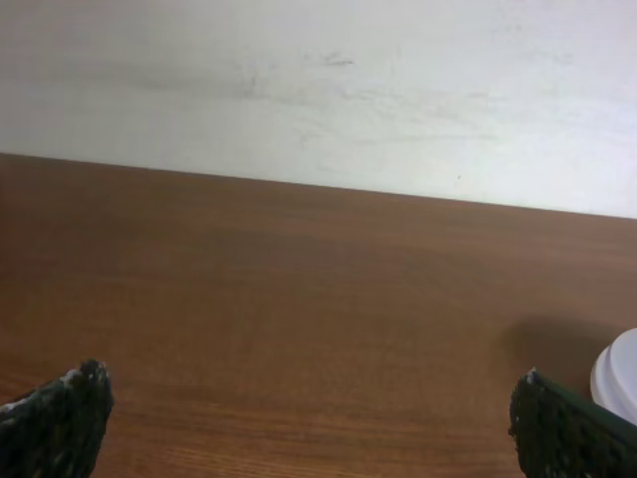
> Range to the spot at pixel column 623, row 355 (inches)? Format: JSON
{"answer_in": 11.9}
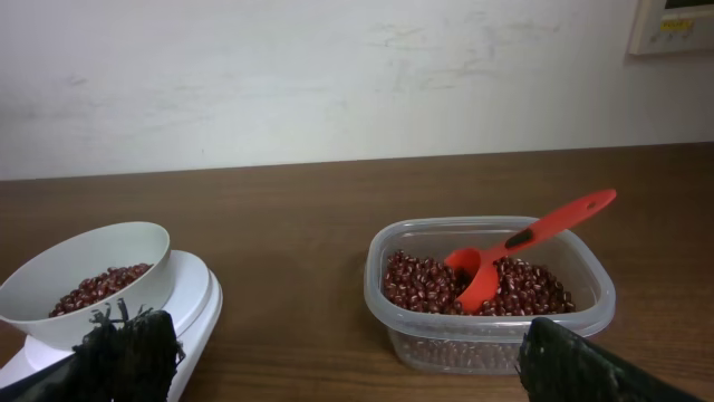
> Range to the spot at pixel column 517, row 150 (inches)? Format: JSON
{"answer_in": 23.3}
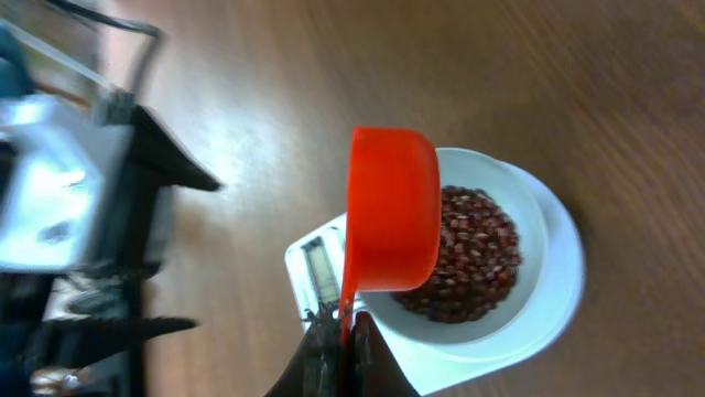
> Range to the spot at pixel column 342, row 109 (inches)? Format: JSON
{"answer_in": 15.3}
